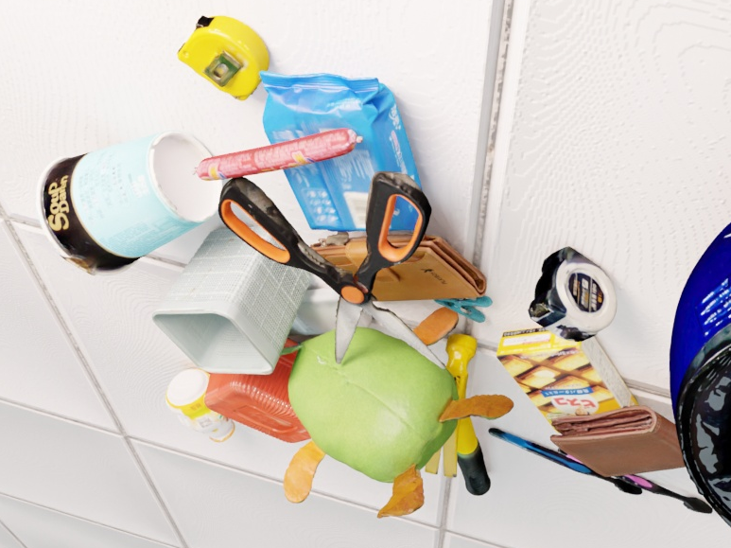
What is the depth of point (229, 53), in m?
0.607
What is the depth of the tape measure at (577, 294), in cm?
69.8
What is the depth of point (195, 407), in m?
1.038
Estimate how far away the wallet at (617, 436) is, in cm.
83.0
